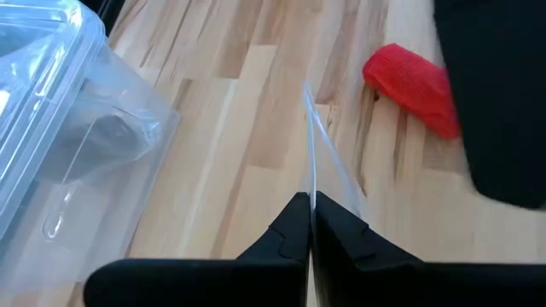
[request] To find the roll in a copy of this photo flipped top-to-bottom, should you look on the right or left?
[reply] Right
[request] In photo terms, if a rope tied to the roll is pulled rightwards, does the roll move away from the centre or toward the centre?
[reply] Away from the centre
